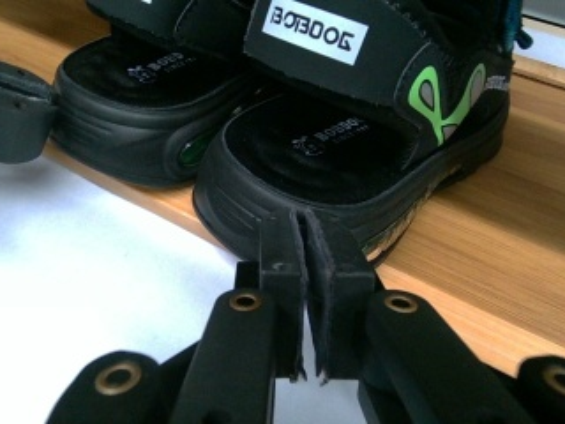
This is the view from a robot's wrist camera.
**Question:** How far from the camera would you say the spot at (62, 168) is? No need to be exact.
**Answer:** 6 in

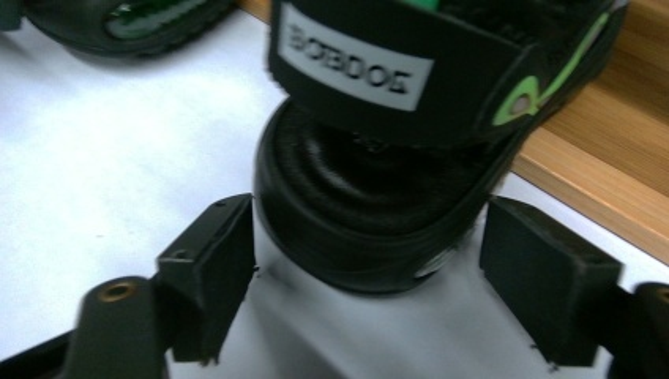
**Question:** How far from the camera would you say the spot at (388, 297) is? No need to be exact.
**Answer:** 4 in

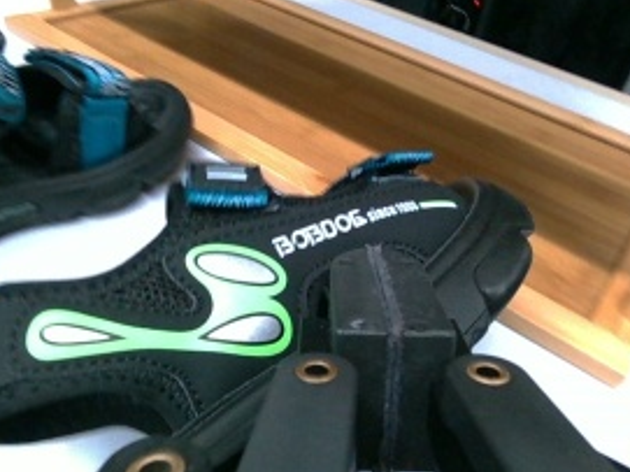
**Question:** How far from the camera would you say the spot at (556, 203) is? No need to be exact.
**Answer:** 11 in

